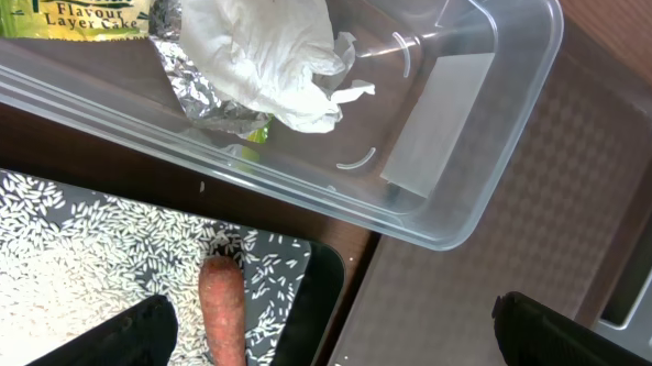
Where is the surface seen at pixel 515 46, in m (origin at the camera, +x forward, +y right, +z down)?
(0.181, 0.097, -0.070)

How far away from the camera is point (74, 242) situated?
0.670 feet

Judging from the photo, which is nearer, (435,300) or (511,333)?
(511,333)

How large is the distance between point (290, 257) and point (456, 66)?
0.167m

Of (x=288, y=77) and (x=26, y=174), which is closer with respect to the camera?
(x=288, y=77)

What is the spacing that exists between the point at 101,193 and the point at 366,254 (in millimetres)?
182

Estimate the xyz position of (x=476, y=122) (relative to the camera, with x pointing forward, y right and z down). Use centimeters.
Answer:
(19.2, 8.2, -3.3)

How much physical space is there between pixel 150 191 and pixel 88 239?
0.139 ft

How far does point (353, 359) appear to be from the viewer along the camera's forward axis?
29.3 cm

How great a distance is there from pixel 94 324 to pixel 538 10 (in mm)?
298

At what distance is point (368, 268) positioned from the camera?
0.277 metres

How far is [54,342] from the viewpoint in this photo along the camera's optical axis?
211mm

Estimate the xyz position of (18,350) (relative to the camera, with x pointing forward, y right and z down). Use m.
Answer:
(0.206, -0.177, 0.096)

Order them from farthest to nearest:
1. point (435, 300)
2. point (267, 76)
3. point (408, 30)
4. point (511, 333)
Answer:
point (435, 300), point (408, 30), point (267, 76), point (511, 333)

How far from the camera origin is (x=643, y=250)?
0.368 meters

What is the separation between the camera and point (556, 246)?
13.64 inches

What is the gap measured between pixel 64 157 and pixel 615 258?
1.637ft

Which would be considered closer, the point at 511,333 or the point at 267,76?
the point at 511,333

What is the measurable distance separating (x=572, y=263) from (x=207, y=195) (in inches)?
14.29

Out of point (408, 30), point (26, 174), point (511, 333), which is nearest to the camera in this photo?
point (511, 333)

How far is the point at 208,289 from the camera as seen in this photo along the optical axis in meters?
0.211

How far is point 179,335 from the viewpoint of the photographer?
0.775 feet

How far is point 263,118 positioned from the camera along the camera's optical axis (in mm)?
218
